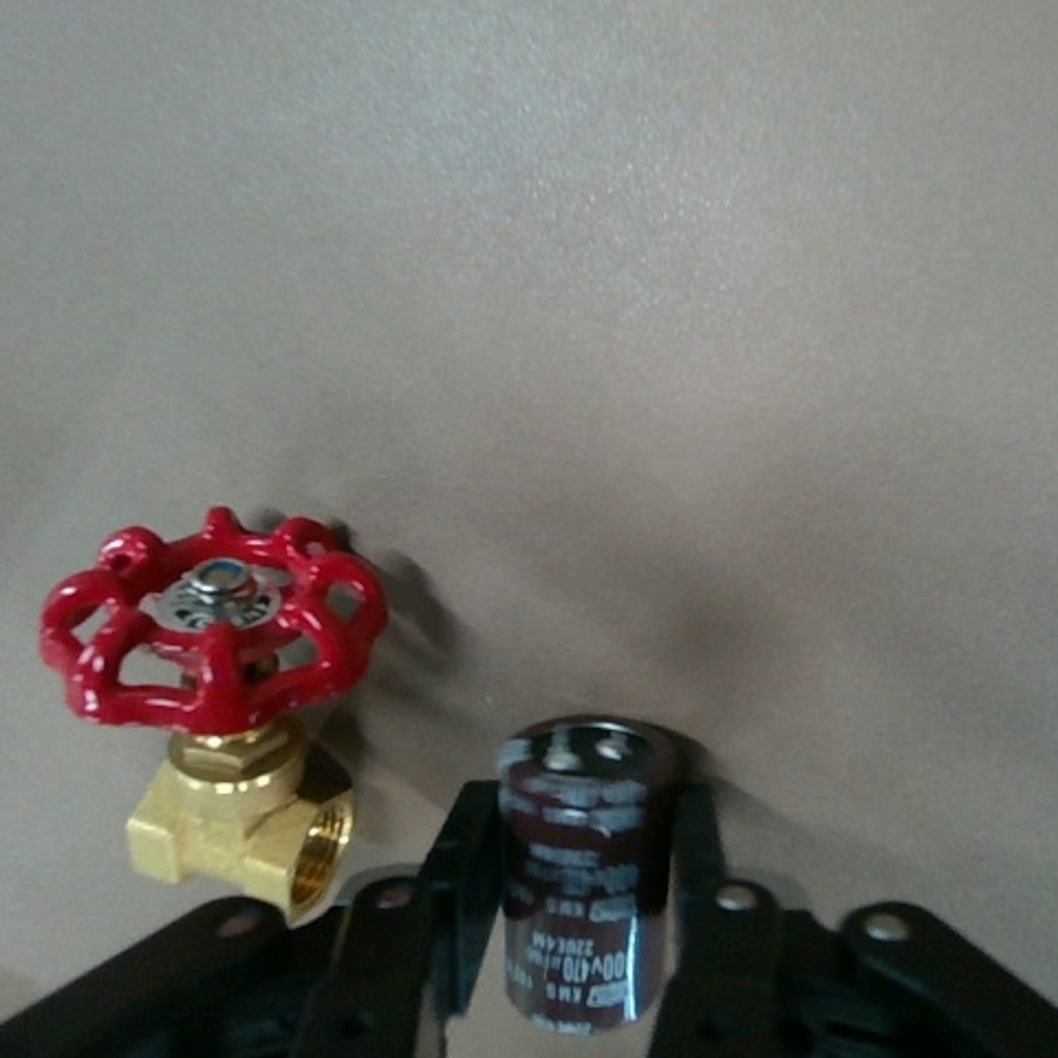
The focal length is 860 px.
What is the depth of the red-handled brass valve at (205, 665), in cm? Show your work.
Actual span: about 7.0 cm
Edges: (169, 878), (232, 513)
Apparent span = sqrt((232 - 169)^2 + (878 - 513)^2) = 370 px
Distance = focal length * actual span / apparent span = 860 * 7.0 / 370 = 16.3 cm
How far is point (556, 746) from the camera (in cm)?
14.8
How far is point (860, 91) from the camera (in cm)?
13.1
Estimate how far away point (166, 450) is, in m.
0.167
